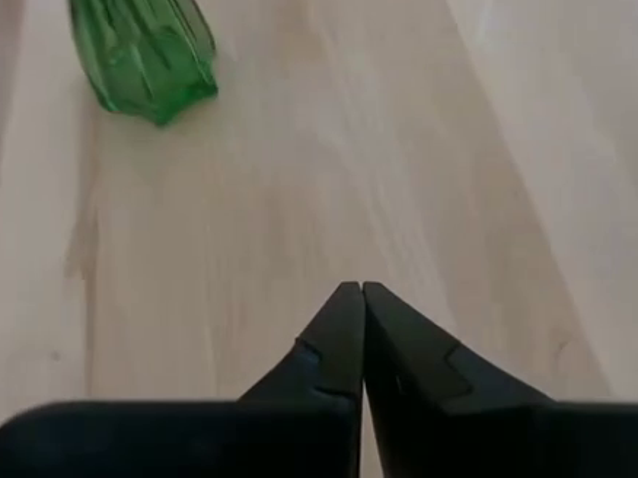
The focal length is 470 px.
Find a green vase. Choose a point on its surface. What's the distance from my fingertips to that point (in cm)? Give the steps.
Where the fingertips would meet: at (365, 297), depth ≈ 10.9 cm
Green vase: at (144, 40), depth ≈ 20.1 cm
Ahead = object depth − fingertip depth = 20.1 − 10.9 = 9.2 cm
Right of the fingertips ≈ -8.6 cm
Down from the fingertips ≈ -9.5 cm
Distance = √(ahead² + right² + down²) = √(9.2² + (-8.6)² + (-9.5)²) = 15.8 cm
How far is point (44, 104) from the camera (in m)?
0.230
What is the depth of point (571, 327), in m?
0.178
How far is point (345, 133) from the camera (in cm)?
21.9
